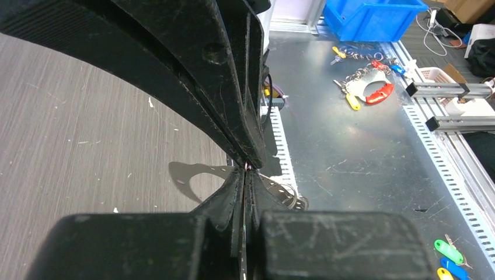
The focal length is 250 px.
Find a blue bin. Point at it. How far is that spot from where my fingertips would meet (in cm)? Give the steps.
Where the fingertips would meet: pixel (243, 171), depth ≈ 14.9 cm
Blue bin: pixel (363, 20), depth ≈ 69.3 cm
Forward = object depth - fingertip depth = 69.3 - 14.9 = 54.4 cm
Right of the fingertips ≈ 32.4 cm
Down from the fingertips ≈ -35.3 cm
Straight-line distance = √(forward² + right² + down²) = √(54.4² + 32.4² + (-35.3)²) = 72.5 cm
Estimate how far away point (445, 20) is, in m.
2.552
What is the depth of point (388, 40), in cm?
77.2
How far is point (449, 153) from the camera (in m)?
0.589
